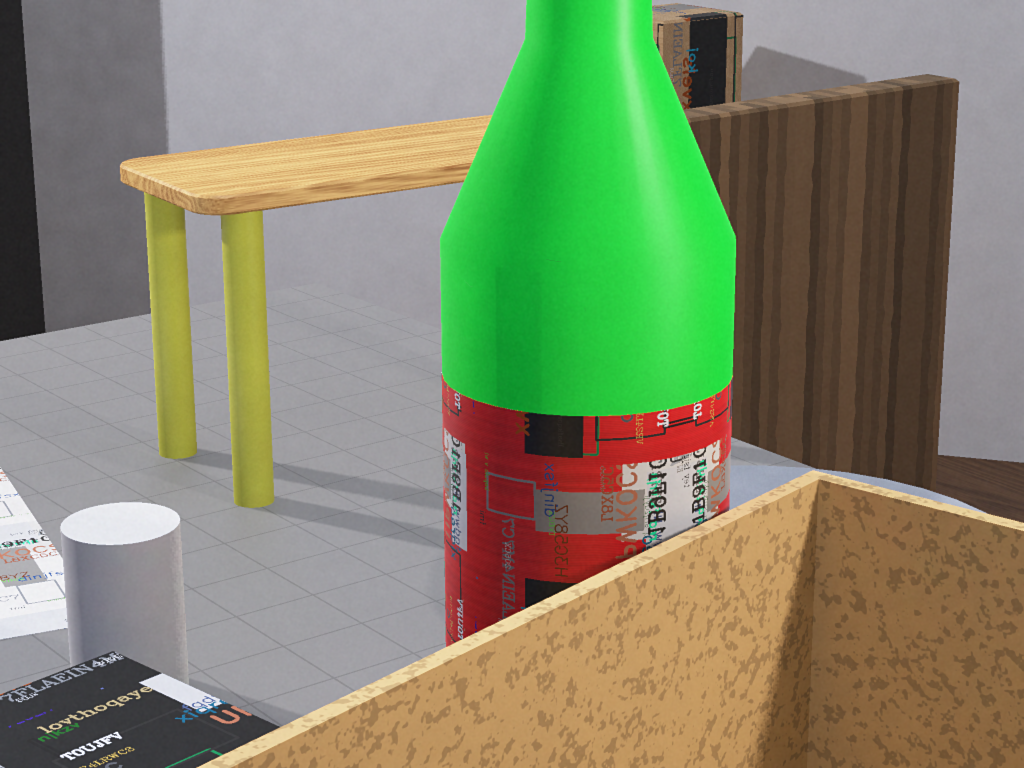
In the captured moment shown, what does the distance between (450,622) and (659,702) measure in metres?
0.07

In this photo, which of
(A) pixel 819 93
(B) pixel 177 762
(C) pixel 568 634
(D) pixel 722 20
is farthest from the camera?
(D) pixel 722 20

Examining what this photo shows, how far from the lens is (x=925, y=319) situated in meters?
2.76

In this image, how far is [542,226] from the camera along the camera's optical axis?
0.51 meters

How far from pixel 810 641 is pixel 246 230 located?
357 millimetres

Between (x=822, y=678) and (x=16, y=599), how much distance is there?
1.131 ft

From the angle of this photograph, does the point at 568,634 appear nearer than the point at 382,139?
Yes

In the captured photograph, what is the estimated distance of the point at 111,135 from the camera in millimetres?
4077

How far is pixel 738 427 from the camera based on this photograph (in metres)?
2.60

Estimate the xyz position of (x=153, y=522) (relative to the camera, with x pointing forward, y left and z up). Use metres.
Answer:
(0.701, 0.118, -0.046)

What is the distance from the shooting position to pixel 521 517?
534 millimetres

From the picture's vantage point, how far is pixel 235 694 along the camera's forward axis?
717mm

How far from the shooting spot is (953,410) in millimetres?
3734

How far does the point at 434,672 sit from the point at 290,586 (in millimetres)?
358

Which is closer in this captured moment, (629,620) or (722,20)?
(629,620)

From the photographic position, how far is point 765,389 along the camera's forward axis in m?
2.61

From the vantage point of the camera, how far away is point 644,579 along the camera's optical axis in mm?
510

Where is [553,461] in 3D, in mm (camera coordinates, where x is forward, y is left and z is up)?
(526, -10, -19)

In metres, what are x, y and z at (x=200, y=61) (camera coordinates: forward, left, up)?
(3.976, 0.582, 0.603)

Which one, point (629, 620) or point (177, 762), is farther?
point (177, 762)

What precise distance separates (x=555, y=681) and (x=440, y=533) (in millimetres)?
370

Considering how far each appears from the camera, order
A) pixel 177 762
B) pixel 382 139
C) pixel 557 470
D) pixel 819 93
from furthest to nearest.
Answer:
1. pixel 819 93
2. pixel 382 139
3. pixel 177 762
4. pixel 557 470

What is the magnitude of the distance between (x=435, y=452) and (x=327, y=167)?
5.57 inches
